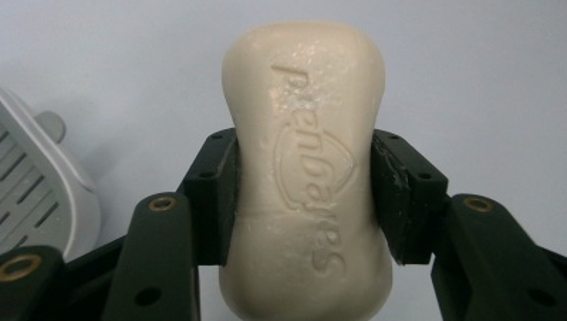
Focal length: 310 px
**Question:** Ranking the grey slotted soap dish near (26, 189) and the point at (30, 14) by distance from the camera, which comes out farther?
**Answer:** the point at (30, 14)

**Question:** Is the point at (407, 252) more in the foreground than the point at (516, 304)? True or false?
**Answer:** false

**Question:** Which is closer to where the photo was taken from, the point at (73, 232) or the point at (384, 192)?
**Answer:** the point at (384, 192)

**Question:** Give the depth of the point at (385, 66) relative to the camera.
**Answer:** 22.9 centimetres

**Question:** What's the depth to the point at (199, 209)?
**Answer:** 7.6 centimetres

